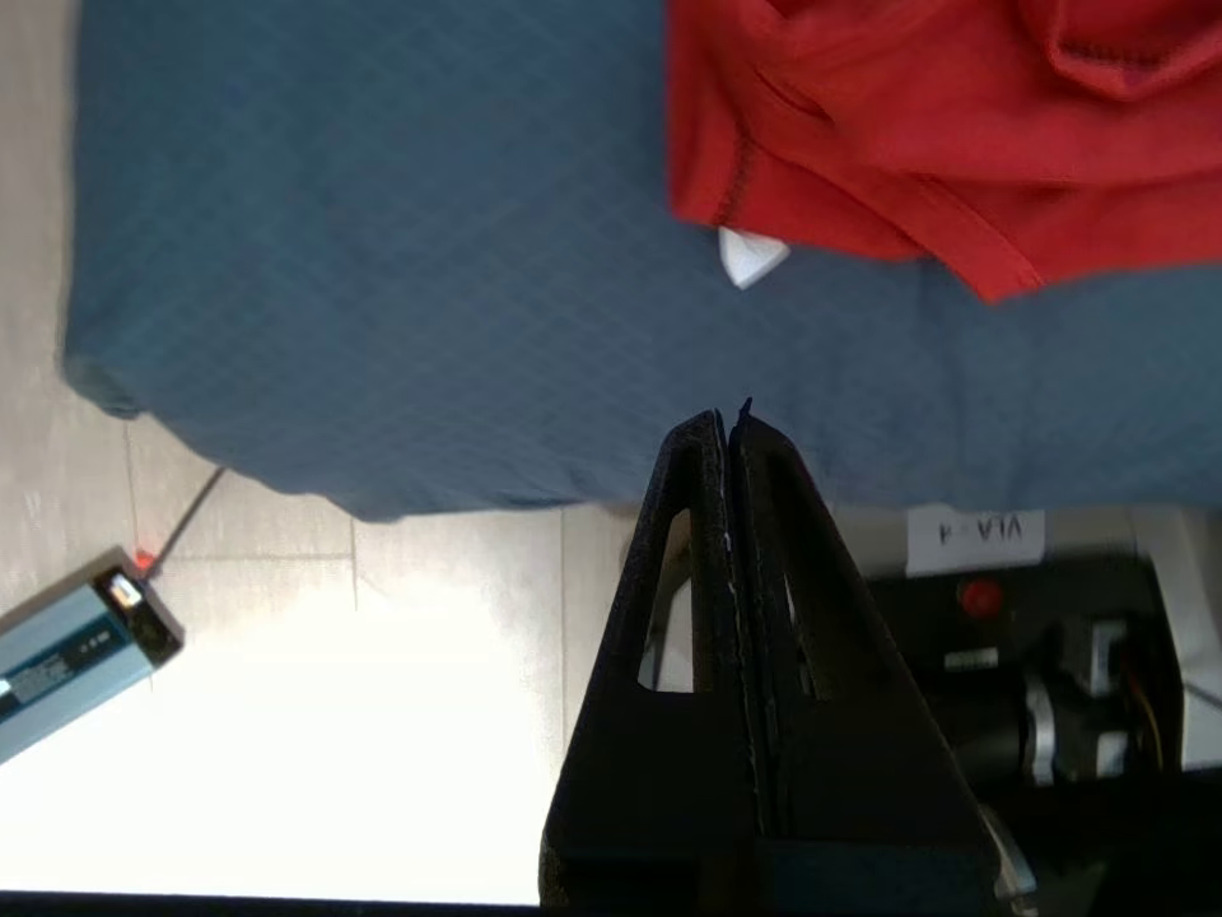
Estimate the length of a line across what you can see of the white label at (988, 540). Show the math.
True span: about 9.9 cm
Edges: (908, 540), (1044, 540)
Apparent span = 1044 - 908 = 136 px
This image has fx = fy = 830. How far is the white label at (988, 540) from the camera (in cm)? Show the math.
Depth = focal length * true span / apparent span = 830 * 9.9 / 136 = 60.4 cm
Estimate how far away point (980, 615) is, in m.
0.59
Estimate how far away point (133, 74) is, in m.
0.20
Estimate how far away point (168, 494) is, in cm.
78.8
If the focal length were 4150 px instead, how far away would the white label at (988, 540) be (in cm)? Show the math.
Depth = focal length * true span / apparent span = 4150 * 9.9 / 136 = 302.1 cm
